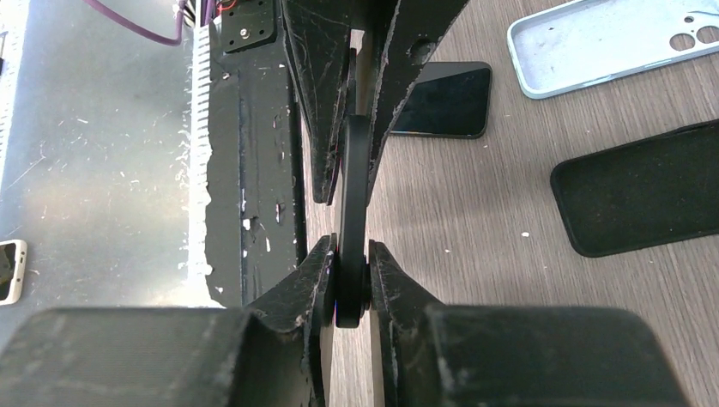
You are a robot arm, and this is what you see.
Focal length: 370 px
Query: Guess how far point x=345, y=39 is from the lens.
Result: about 10.9 cm
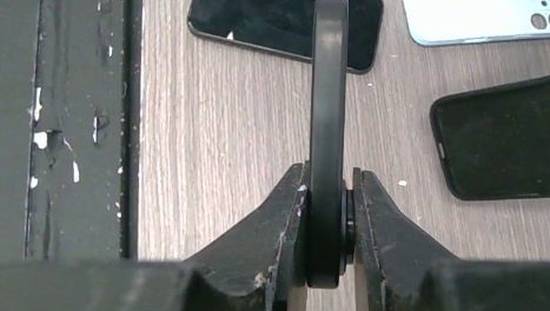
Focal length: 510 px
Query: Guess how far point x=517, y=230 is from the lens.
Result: about 37.2 cm
